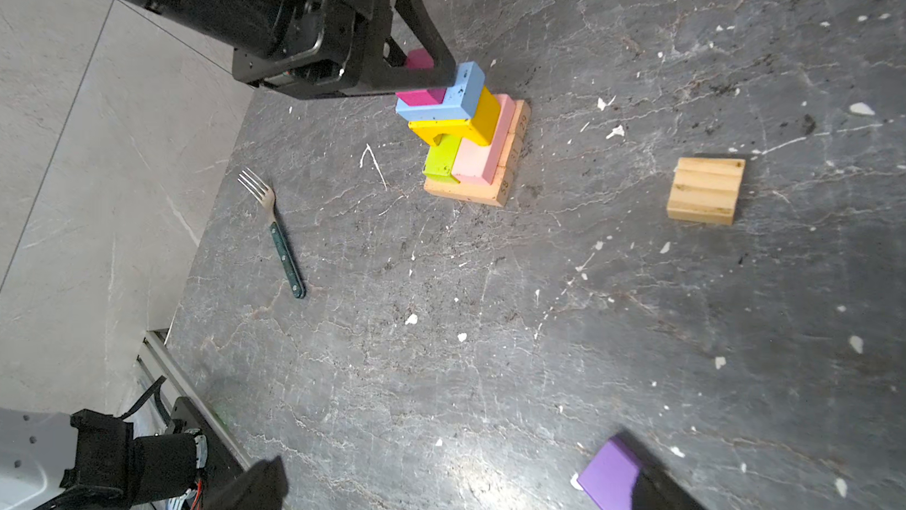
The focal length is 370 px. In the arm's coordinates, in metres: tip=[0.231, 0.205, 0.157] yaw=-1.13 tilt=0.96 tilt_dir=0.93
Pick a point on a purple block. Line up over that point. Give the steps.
Purple block: at (609, 481)
Spot straight below the gripper: (597, 437)
Gap right in the image ≈ 0.007 m
Gap up in the image ≈ -0.018 m
Image right, in the arm's axes = (cos(yaw), sin(yaw)) = (cos(-1.13), sin(-1.13)) = (0.427, -0.904)
Image up, in the arm's axes = (-sin(yaw), cos(yaw)) = (0.904, 0.427)
Move = gap right × image right + gap up × image up = 0.007 × (0.427, -0.904) + (-0.018) × (0.904, 0.427) = (-0.013, -0.014) m
Goal = tip + move = (0.231, 0.205) + (-0.013, -0.014) = (0.218, 0.191) m
Length of the move = √((-0.013)² + (-0.014)²) = 0.019 m
Already lined up (within 0.02 m)? 0.019 < 0.02, so yes
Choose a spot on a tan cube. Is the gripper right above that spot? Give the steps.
Tan cube: at (704, 191)
Spot straight below the gripper: (597, 437)
Gap right in the image ≈ 0.074 m
Gap up in the image ≈ 0.115 m
Image right, in the arm's axes = (cos(yaw), sin(yaw)) = (cos(-1.13), sin(-1.13)) = (0.427, -0.904)
Image up, in the arm's axes = (-sin(yaw), cos(yaw)) = (0.904, 0.427)
Move = gap right × image right + gap up × image up = 0.074 × (0.427, -0.904) + 0.115 × (0.904, 0.427) = (0.136, -0.018) m
Goal = tip + move = (0.231, 0.205) + (0.136, -0.018) = (0.367, 0.187) m
Length of the move = √(0.136² + (-0.018)²) = 0.137 m
Lined up (within 0.02 m)? 0.137 ≥ 0.02, so no
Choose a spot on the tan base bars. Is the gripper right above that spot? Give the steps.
Tan base bars: at (514, 152)
Spot straight below the gripper: (597, 437)
Gap right in the image ≈ -0.032 m
Gap up in the image ≈ 0.182 m
Image right, in the arm's axes = (cos(yaw), sin(yaw)) = (cos(-1.13), sin(-1.13)) = (0.427, -0.904)
Image up, in the arm's axes = (-sin(yaw), cos(yaw)) = (0.904, 0.427)
Move = gap right × image right + gap up × image up = -0.032 × (0.427, -0.904) + 0.182 × (0.904, 0.427) = (0.151, 0.107) m
Goal = tip + move = (0.231, 0.205) + (0.151, 0.107) = (0.382, 0.312) m
Length of the move = √(0.151² + 0.107²) = 0.185 m
Lined up (within 0.02 m)? 0.185 ≥ 0.02, so no
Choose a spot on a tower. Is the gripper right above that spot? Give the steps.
Tower: at (485, 125)
Spot straight below the gripper: (597, 437)
Gap right in the image ≈ -0.039 m
Gap up in the image ≈ 0.187 m
Image right, in the arm's axes = (cos(yaw), sin(yaw)) = (cos(-1.13), sin(-1.13)) = (0.427, -0.904)
Image up, in the arm's axes = (-sin(yaw), cos(yaw)) = (0.904, 0.427)
Move = gap right × image right + gap up × image up = -0.039 × (0.427, -0.904) + 0.187 × (0.904, 0.427) = (0.152, 0.115) m
Goal = tip + move = (0.231, 0.205) + (0.152, 0.115) = (0.383, 0.320) m
Length of the move = √(0.152² + 0.115²) = 0.191 m
Lined up (within 0.02 m)? 0.191 ≥ 0.02, so no
